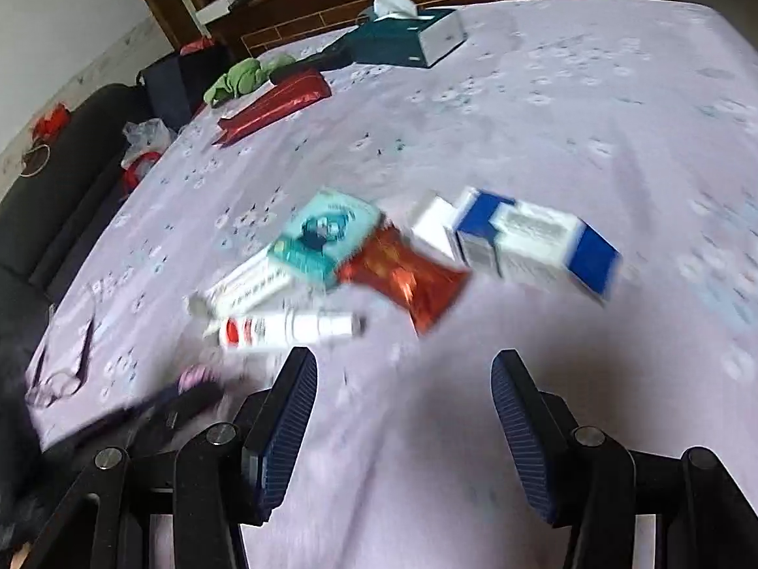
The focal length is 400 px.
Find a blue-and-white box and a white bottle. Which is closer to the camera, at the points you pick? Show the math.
Blue-and-white box: at (513, 240), depth: about 21.3 cm
White bottle: at (266, 331), depth: about 23.9 cm
Depths: 21.3 < 23.9
Answer: blue-and-white box
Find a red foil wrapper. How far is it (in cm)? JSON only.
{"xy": [390, 266], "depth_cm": 23.8}
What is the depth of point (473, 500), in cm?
16.4
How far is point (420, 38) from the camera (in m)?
0.428
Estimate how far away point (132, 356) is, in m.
0.305
